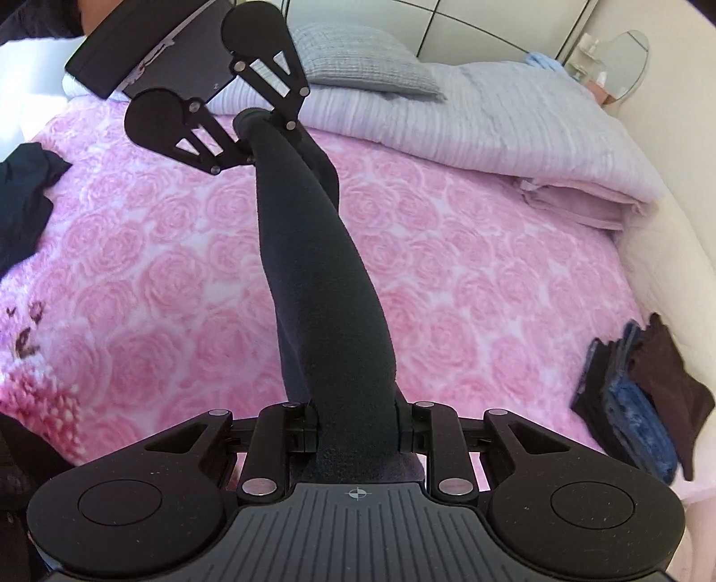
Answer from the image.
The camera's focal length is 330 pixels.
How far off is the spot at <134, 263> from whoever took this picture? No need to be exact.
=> About 50 cm
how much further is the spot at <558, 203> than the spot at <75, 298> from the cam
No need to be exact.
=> About 43 cm
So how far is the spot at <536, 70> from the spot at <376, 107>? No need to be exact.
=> About 87 cm
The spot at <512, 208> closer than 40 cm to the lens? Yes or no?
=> No
